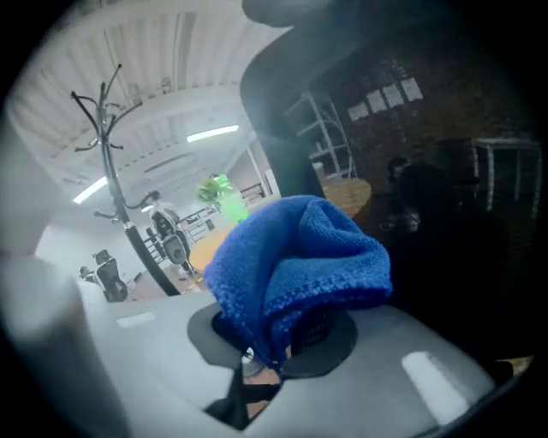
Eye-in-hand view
The distance from the camera to the point at <179, 159> is 3.40 metres.
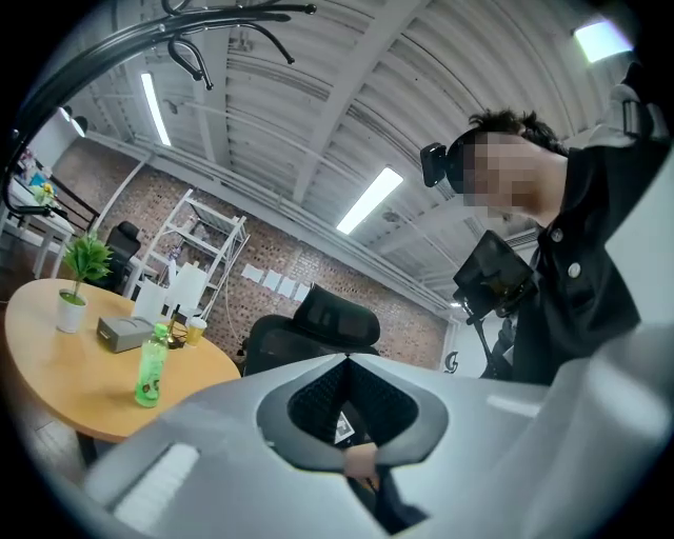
The distance from the camera to the point at <243, 239> is 2.33 metres.
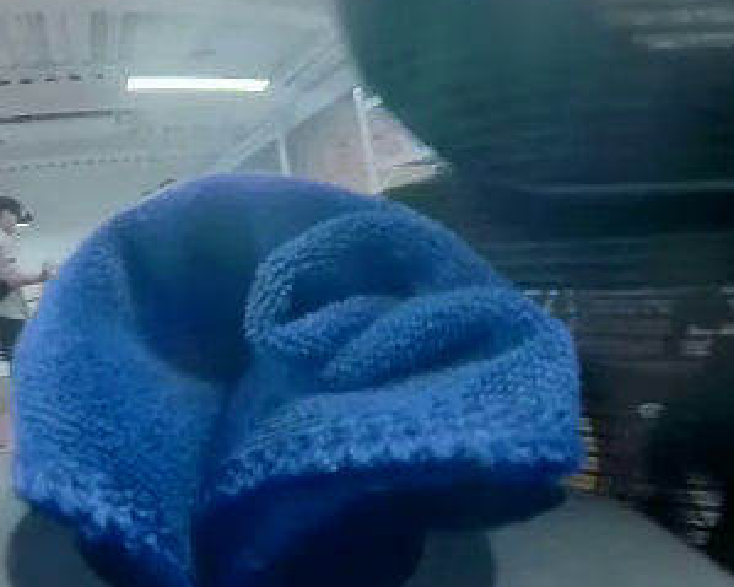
The distance from the camera to the point at <28, 33> is 1.64 metres.
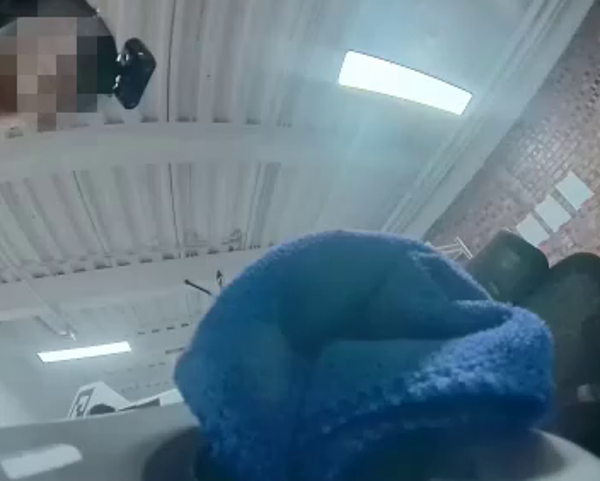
The distance from the camera to the point at <108, 137> is 1.43 metres.
